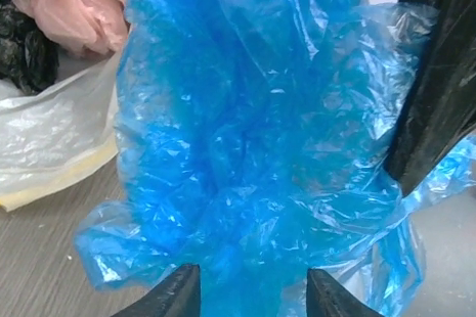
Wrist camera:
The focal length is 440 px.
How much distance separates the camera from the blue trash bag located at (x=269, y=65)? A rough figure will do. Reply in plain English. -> I'd estimate 123 millimeters.
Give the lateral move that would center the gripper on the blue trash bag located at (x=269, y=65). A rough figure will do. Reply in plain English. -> 5 millimeters right, more or less.
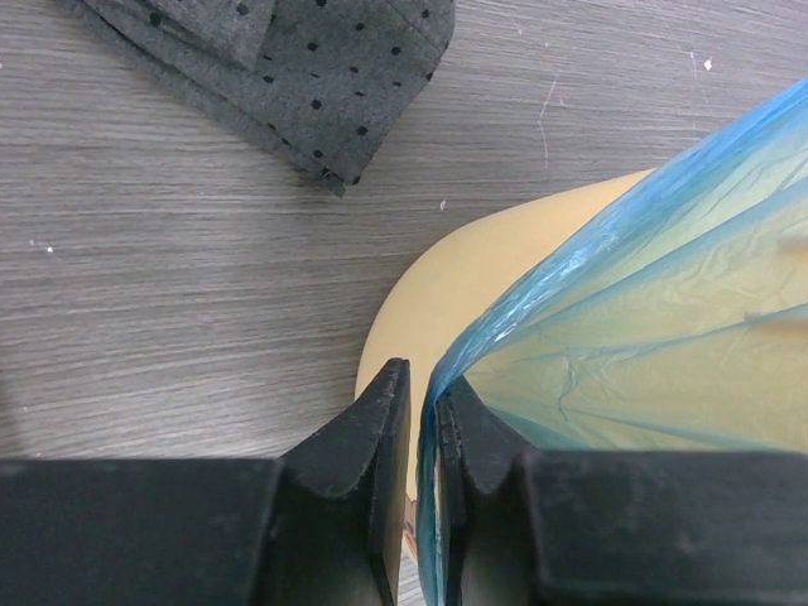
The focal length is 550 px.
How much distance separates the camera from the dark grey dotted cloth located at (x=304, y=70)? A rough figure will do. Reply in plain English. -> I'd estimate 232 millimeters.
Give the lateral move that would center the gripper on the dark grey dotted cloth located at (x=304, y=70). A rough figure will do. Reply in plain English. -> 51 millimeters left, more or less.
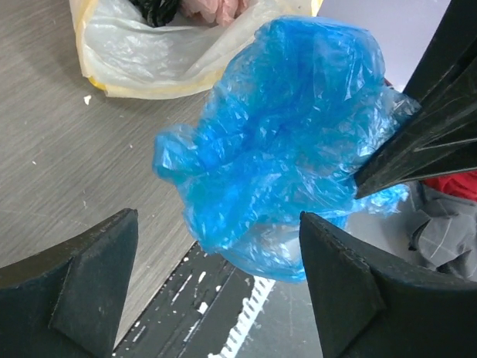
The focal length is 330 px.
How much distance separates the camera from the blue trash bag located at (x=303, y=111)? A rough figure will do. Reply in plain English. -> I'd estimate 173 millimeters.
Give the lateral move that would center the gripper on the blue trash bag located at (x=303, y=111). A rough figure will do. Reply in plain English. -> 44 millimeters right, more or less.
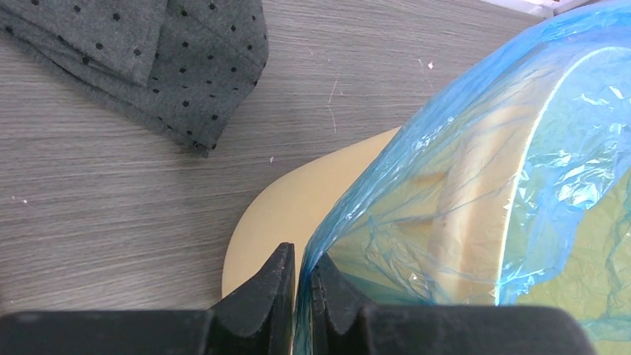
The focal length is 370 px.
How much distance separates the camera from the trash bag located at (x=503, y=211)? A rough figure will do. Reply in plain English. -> I'd estimate 105 millimeters.
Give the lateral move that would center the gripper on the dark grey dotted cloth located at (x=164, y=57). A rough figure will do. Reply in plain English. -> 99 millimeters left, more or less.
